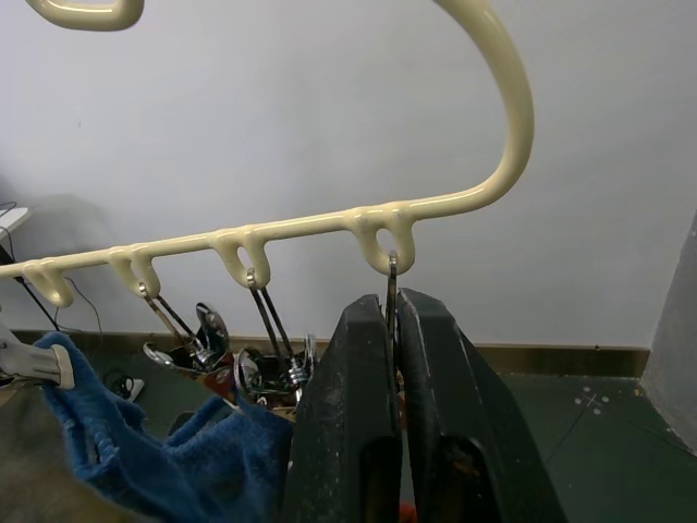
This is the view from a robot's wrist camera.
viewer distance to the surface at (375, 360) (metres):
0.071
camera range to the surface at (442, 307) (metres):
0.087
the surface at (427, 341) camera distance (metres):
0.076
